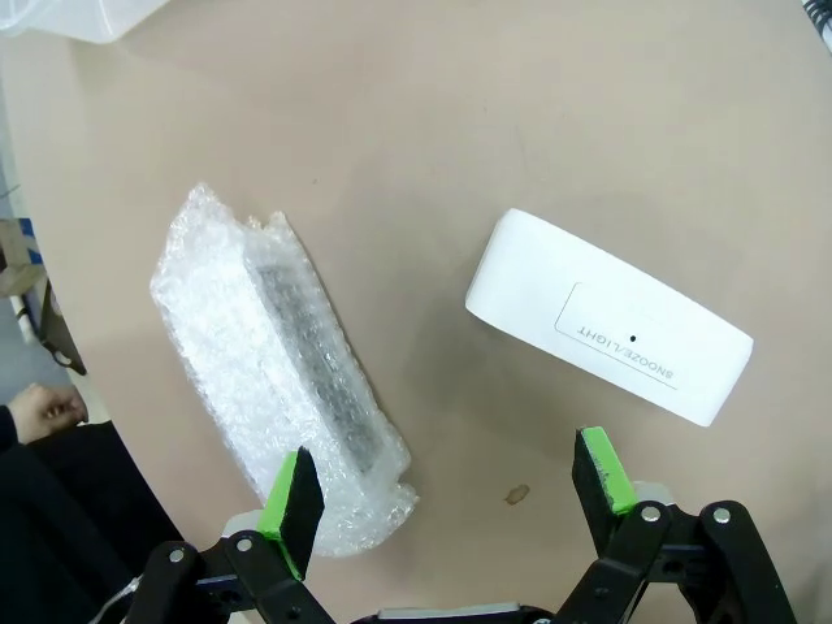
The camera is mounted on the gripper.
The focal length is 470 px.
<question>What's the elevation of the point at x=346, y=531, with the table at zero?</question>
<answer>Around 7.6 cm</answer>
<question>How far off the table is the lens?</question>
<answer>Around 25.5 cm</answer>
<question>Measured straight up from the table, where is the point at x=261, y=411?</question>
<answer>Around 7.8 cm</answer>
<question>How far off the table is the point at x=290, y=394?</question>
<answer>Around 7.5 cm</answer>
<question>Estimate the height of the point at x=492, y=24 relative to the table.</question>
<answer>Around 0.0 cm</answer>
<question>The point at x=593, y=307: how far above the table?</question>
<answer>Around 7.1 cm</answer>
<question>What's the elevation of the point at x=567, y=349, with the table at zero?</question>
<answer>Around 7.0 cm</answer>
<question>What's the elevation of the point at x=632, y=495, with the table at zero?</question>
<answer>Around 15.6 cm</answer>
